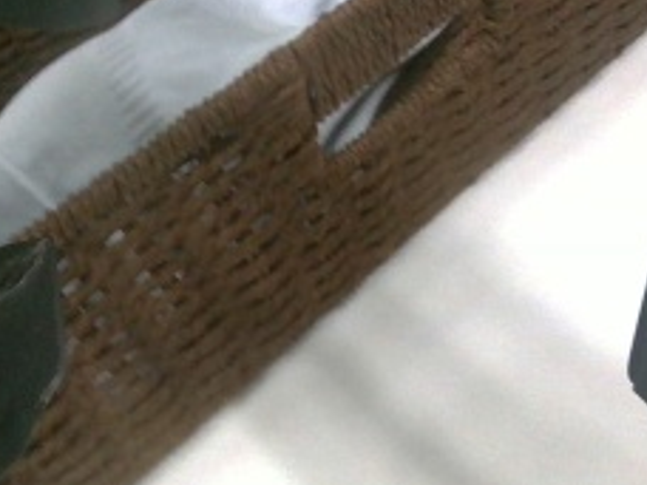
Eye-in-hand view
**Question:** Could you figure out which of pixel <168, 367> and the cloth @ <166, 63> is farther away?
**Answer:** cloth @ <166, 63>

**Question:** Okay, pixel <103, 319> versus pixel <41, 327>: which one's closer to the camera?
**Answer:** pixel <41, 327>

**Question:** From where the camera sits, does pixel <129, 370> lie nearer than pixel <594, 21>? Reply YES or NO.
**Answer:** YES

